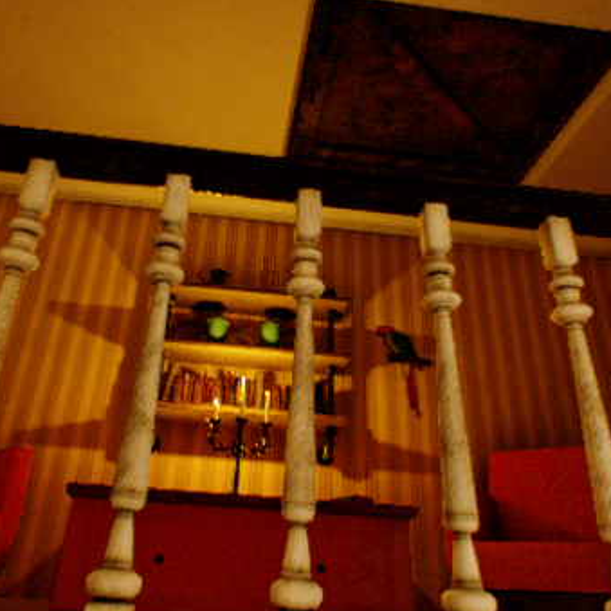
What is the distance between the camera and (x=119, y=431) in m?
3.86

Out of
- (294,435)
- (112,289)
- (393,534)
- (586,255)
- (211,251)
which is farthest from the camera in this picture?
(586,255)

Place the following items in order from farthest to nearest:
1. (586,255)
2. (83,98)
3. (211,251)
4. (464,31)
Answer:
(586,255), (211,251), (83,98), (464,31)

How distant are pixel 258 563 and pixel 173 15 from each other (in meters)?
2.99

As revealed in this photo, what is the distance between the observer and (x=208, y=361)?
4.10 meters

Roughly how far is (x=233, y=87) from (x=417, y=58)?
1.23 metres

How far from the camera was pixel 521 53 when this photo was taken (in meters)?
3.77

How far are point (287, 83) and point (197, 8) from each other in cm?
75

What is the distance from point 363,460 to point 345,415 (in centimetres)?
33

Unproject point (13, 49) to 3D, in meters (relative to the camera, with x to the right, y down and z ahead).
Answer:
(-1.85, -1.62, 3.50)

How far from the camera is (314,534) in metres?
2.76

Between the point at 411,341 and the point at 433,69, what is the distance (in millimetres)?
1973

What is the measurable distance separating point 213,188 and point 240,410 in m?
2.09

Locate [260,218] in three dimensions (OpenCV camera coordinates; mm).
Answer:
(-386, -720, 4725)

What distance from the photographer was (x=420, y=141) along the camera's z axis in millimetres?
4527

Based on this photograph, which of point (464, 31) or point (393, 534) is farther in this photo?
point (464, 31)

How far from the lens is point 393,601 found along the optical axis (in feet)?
8.85

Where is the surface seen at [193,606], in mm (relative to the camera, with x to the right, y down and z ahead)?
(-497, 1312, 2551)

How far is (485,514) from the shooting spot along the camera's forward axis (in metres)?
3.51

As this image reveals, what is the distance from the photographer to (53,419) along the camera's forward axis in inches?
151

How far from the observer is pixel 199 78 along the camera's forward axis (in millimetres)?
3697

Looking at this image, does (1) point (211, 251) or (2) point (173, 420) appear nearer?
(2) point (173, 420)

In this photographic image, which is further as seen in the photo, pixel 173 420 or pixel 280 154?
pixel 280 154
